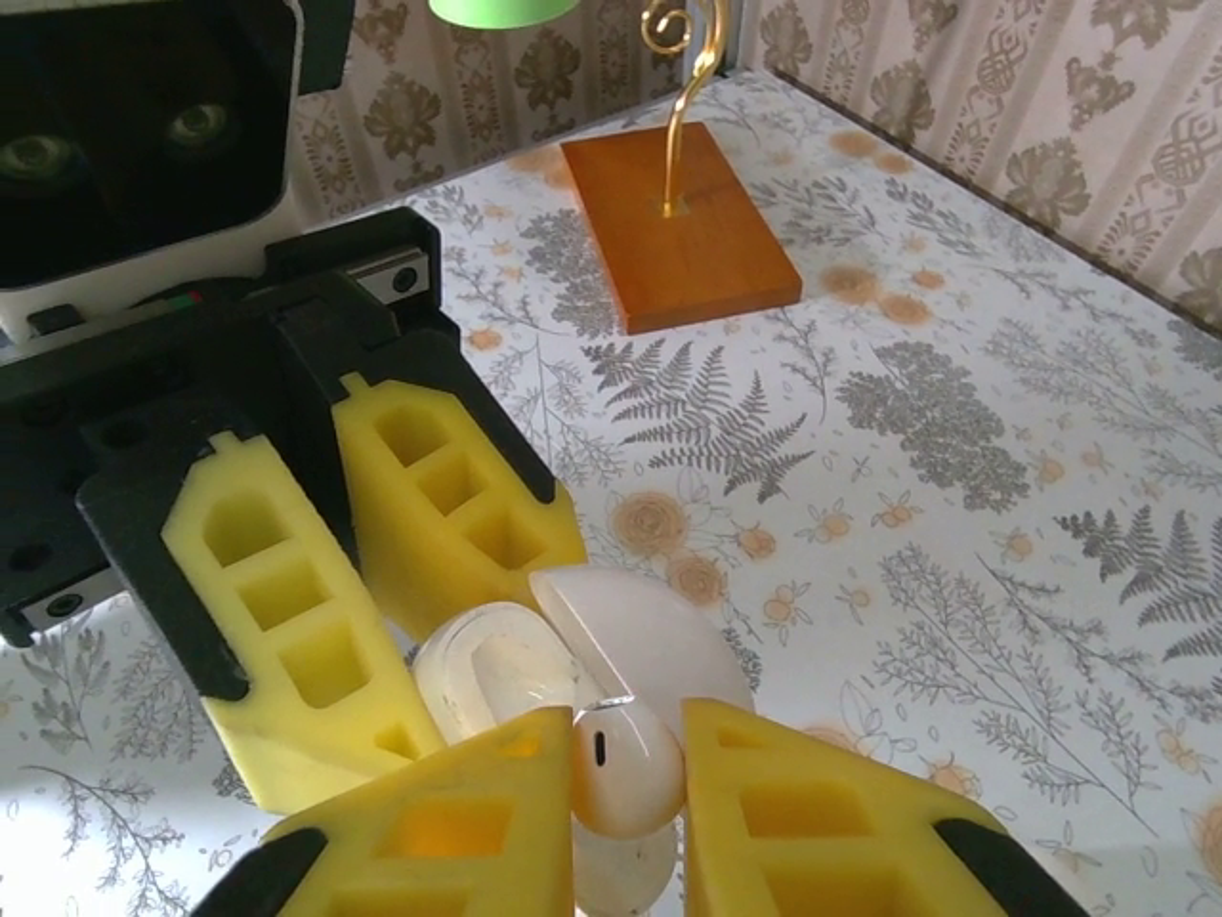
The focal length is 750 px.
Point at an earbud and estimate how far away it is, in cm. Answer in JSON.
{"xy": [631, 784], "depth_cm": 8.4}
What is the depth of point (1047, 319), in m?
0.489
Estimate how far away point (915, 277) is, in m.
0.517
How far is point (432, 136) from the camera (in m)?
0.654
